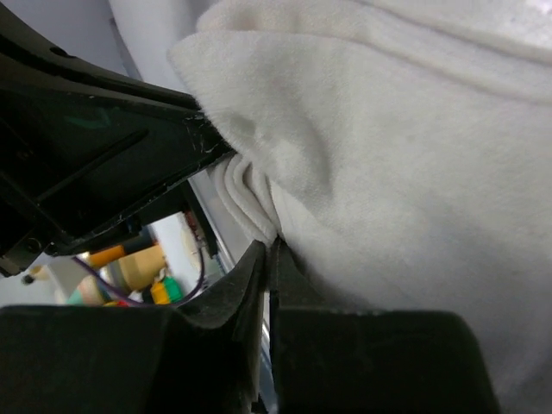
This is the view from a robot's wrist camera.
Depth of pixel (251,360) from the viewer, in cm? Roughly 6.5 centimetres.
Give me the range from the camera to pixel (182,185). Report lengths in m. Roughly 0.399 metres.
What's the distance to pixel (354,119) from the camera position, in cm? Roughly 7.2 centimetres.
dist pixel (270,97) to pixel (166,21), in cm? Roughly 14.7 centimetres.
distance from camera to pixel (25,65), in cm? Roughly 12.0 centimetres.
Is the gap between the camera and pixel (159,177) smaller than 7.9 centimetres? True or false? False.
